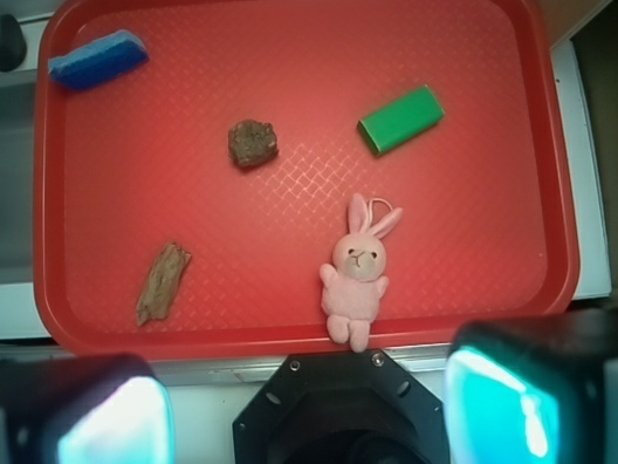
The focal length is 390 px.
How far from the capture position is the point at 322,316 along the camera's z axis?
29.3 centimetres

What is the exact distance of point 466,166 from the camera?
0.305 m

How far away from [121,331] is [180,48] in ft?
0.763

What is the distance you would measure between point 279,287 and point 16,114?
0.273 meters

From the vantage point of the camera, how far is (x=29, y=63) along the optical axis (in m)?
0.321

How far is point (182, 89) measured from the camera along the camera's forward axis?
313 millimetres

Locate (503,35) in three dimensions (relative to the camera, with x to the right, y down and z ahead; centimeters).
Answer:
(16.6, -16.7, 31.9)

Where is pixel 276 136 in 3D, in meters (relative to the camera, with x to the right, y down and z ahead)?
(-0.026, -0.076, 0.308)

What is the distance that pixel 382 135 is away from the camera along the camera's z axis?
0.986 feet

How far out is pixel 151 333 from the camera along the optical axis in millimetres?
290

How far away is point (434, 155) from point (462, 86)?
0.211 ft

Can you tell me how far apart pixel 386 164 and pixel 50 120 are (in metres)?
0.271

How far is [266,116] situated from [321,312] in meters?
0.160

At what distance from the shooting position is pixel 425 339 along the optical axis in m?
0.281

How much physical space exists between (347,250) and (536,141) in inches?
7.15

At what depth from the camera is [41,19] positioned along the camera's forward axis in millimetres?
325

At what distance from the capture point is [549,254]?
29.7 centimetres

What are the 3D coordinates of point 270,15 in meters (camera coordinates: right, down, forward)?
(-0.032, -0.181, 0.320)
